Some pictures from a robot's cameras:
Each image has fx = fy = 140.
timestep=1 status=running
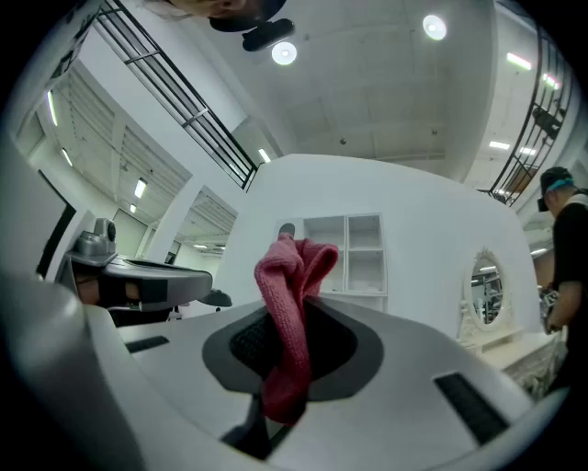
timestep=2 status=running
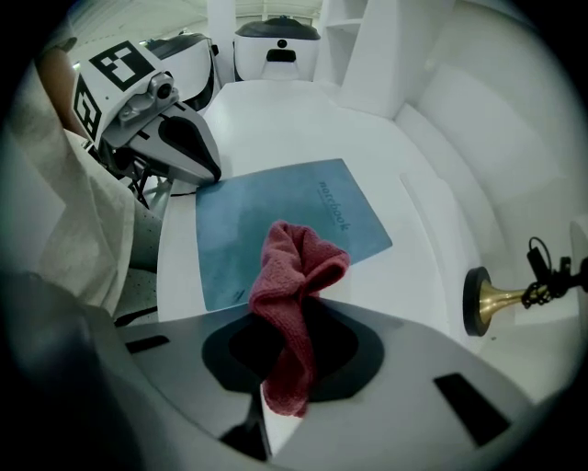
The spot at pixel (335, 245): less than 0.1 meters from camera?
No
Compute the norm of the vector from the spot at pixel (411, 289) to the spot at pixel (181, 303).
Approximately 0.27 meters
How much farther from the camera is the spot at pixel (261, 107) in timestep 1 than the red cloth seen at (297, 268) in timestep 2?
3.26 meters
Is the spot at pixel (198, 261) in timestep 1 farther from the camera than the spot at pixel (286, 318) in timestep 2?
Yes
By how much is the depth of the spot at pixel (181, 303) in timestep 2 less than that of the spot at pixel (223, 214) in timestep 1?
2.82 meters
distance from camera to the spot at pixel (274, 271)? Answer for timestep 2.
Approximately 0.09 meters
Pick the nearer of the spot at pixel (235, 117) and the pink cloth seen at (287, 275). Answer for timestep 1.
The pink cloth seen at (287, 275)
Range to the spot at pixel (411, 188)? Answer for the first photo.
Approximately 1.26 meters
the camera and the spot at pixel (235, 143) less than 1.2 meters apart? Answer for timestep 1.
No
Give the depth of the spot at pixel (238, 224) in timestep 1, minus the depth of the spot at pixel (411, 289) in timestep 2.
2.20 meters
